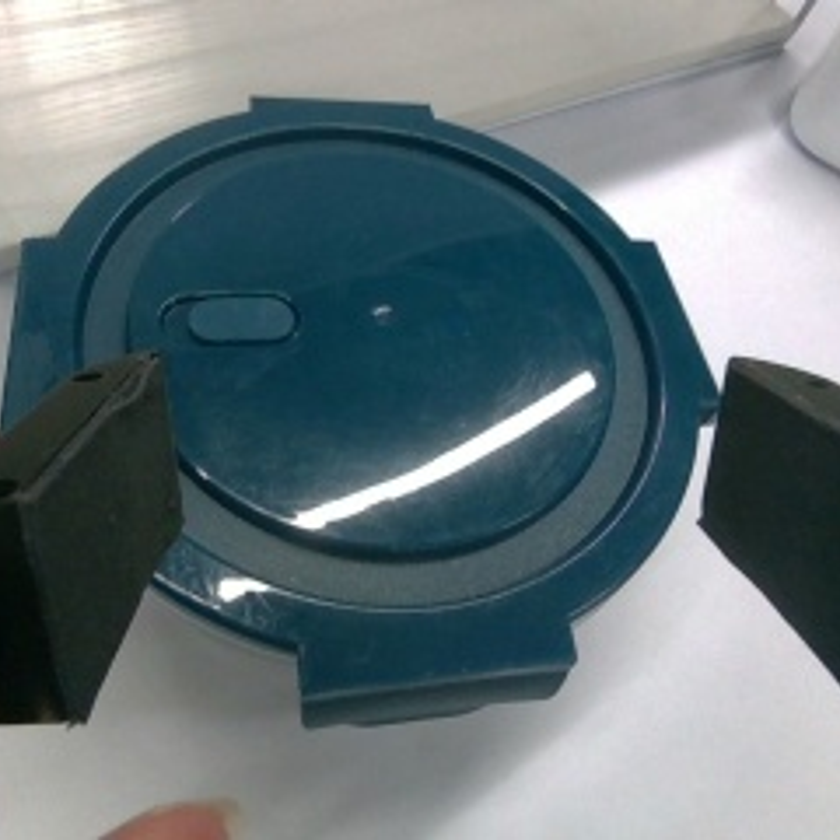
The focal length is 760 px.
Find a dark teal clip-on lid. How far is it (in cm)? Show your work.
Position in the image: (414, 323)
Edge pixels: (129, 161), (600, 596)
Apparent size = sqrt((600 - 129)^2 + (596 - 161)^2) = 641 px
Physical size: about 14.3 cm
Depth = focal length * physical size / apparent size = 760 * 14.3 / 641 = 17.0 cm
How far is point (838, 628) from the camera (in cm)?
8.6
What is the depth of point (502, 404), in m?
0.16
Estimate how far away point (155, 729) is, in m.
0.18
